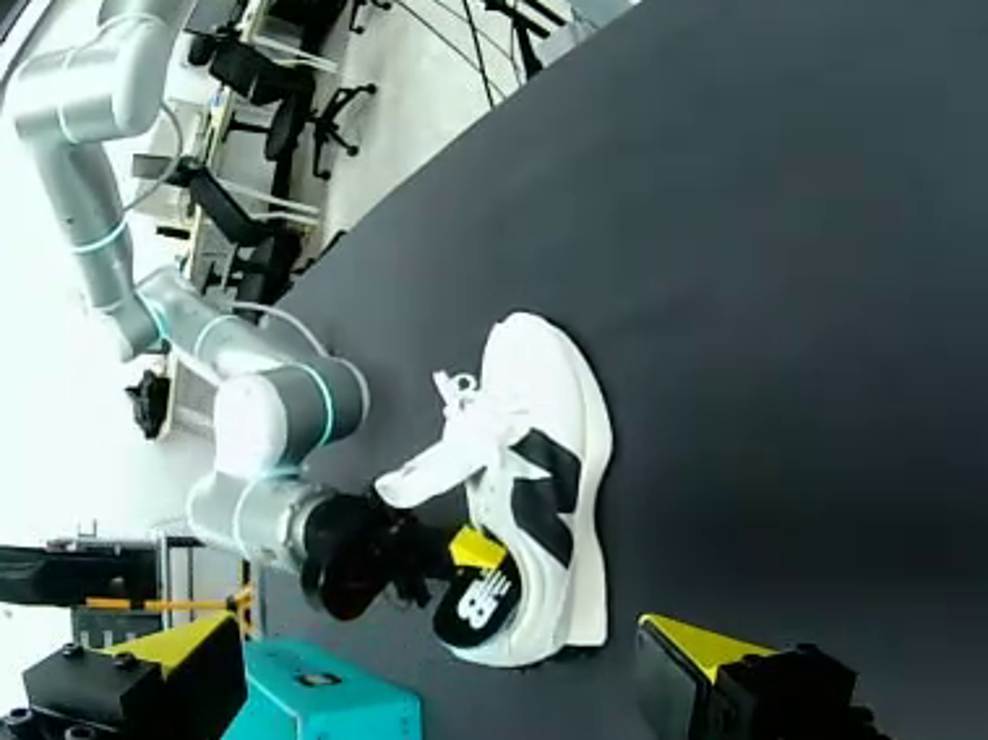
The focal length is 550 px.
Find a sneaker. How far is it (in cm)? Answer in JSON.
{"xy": [525, 444], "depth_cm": 40.5}
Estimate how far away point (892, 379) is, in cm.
24.8
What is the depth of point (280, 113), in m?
2.831
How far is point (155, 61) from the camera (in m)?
0.446
